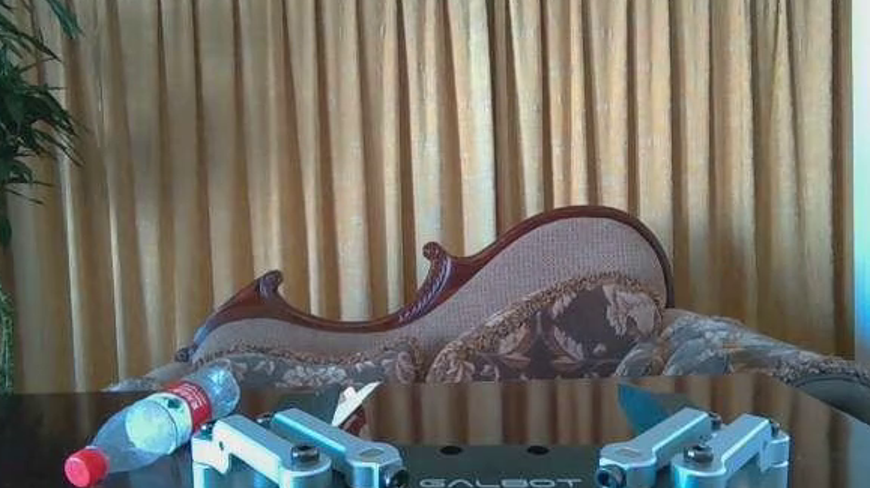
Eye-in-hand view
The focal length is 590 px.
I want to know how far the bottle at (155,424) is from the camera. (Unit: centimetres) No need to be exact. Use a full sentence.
Looking through the camera, the bottle at (155,424) is about 59cm away.

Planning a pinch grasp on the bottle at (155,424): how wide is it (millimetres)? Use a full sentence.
The real-world width of the bottle at (155,424) is close to 61mm.

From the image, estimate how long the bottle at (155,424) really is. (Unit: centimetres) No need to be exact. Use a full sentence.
Measured along its longest side, the bottle at (155,424) is about 20cm.

